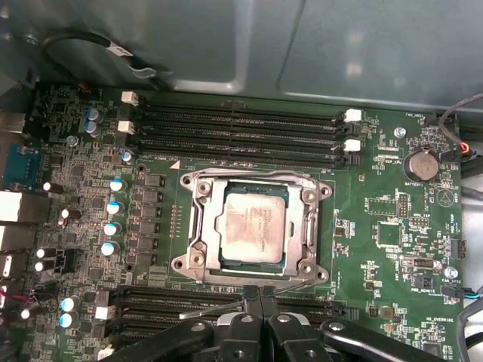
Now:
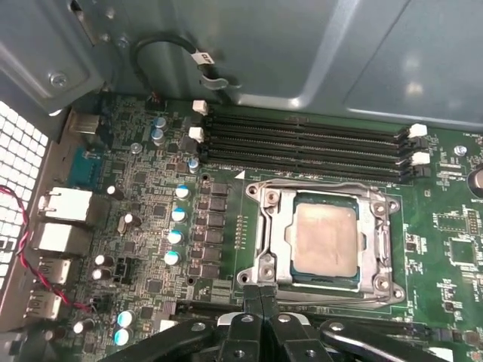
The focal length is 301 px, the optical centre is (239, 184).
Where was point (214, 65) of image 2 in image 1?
[137, 56]
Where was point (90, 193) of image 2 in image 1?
[20, 194]
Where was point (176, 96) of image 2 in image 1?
[110, 84]
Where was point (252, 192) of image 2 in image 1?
[187, 182]
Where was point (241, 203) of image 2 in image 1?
[176, 193]
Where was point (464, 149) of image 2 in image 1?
[403, 131]
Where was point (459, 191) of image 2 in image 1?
[393, 175]
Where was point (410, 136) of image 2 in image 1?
[346, 120]
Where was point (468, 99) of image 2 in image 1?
[402, 83]
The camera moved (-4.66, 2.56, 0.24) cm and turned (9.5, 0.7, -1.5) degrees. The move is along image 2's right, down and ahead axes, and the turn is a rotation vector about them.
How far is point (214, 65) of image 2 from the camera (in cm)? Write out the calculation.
In image 1: (137, 56)
Lens distortion: small
Without the rotation = (137, 56) rotated by (-9.5, -0.7, 1.5) degrees = (141, 109)
Shift in x = 141 - 214 = -73 px
Pixels from centre = 141 - 239 = -98 px
Depth = (focal length * move right - pixels from centre * move ahead) / shift = (301 * (-4.66) - (-98) * 0.24) / (-73) = (-1402.66 - (-23.52)) / (-73) = -1379.14 / (-73) = 18.9 cm
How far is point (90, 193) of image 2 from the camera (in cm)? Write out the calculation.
In image 1: (20, 194)
Lens distortion: small
Without the rotation = (20, 194) rotated by (-9.5, -0.7, 1.5) degrees = (9, 239)
Shift in x = 9 - 90 = -81 px
Pixels from centre = 9 - 239 = -230 px
Depth = (focal length * move right - pixels from centre * move ahead) / shift = (301 * (-4.66) - (-230) * 0.24) / (-81) = (-1402.66 - (-55.2)) / (-81) = -1347.46 / (-81) = 16.6 cm
